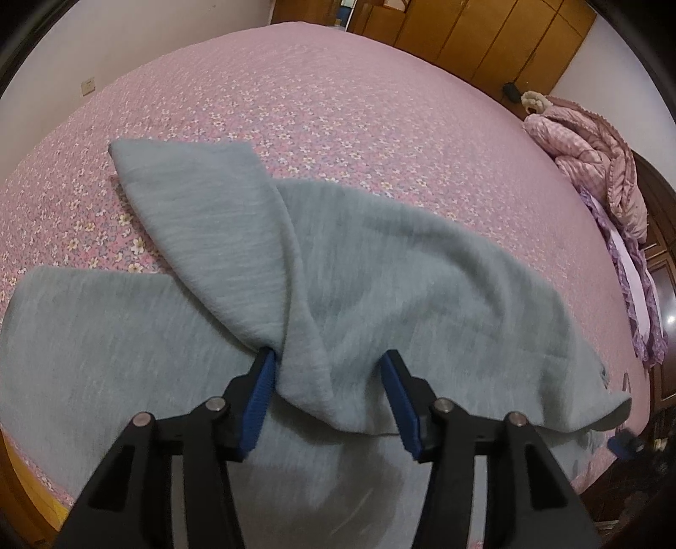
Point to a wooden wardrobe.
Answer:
[464,33]

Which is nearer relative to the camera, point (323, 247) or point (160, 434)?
point (160, 434)

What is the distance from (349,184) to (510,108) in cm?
281.3

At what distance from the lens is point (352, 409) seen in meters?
0.115

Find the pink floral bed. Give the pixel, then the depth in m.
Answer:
(338, 105), 0.245 m

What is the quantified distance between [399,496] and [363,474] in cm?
2.6

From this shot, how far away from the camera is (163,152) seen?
0.483ft

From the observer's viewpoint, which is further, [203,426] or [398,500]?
[398,500]

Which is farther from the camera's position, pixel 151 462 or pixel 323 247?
pixel 323 247

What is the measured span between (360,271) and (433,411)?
0.298 ft

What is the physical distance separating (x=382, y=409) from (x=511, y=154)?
0.575 metres

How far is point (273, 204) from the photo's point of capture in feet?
0.488

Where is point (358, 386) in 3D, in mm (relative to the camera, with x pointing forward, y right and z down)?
(122, 14, 47)

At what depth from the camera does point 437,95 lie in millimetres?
420

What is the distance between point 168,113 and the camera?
0.594ft

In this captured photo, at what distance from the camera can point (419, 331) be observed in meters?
0.143

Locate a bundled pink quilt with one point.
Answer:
(592, 160)

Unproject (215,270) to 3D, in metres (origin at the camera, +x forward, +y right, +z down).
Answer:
(0.123, -0.058, -0.010)

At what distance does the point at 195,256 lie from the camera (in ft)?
0.405

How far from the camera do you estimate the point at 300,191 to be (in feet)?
0.523
